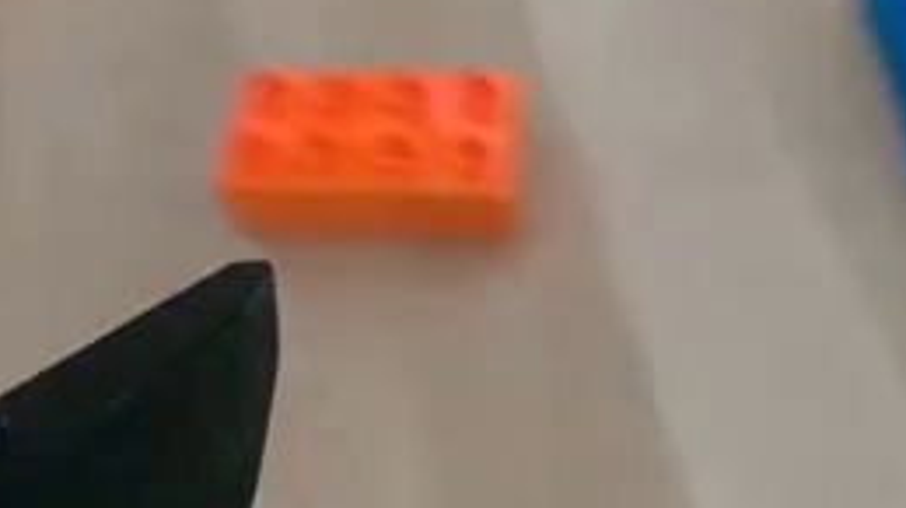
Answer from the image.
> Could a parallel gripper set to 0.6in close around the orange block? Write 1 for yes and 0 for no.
0
